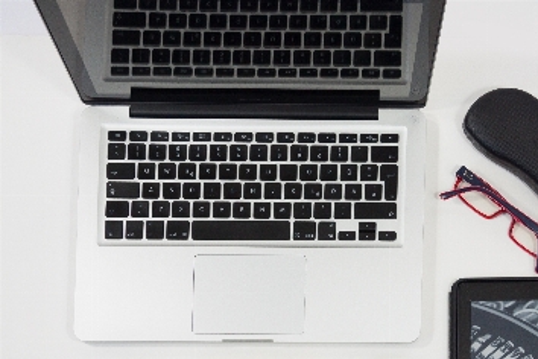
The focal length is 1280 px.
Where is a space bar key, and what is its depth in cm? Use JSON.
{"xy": [240, 230], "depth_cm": 120.0}
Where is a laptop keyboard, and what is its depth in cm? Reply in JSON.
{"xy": [251, 187], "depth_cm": 120.2}
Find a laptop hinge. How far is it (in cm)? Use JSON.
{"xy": [254, 104], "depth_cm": 121.0}
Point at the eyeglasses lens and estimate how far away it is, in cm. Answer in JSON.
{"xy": [529, 241], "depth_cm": 123.0}
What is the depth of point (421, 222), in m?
1.201
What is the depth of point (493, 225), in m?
1.231
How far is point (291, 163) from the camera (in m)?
1.206
